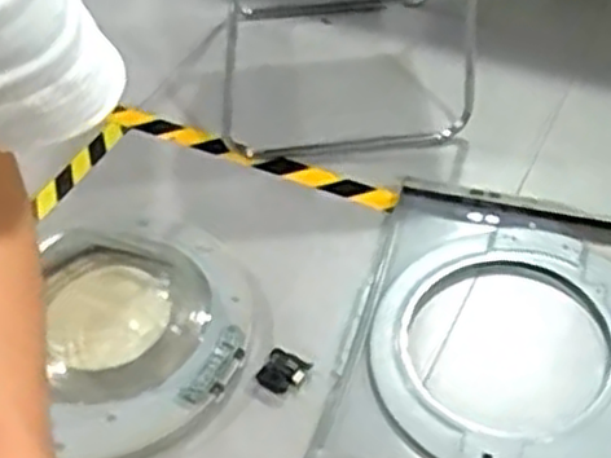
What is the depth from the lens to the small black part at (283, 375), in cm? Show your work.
Edge pixels: (264, 362), (301, 385)
Physical span across the view ≈ 6.4 cm
Apparent span = sqrt((301 - 264)^2 + (385 - 362)^2) = 44 px
Focal length ≈ 920 px
Distance from the camera = focal length * physical span / apparent span = 920 * 6.4 / 44 = 133.8 cm
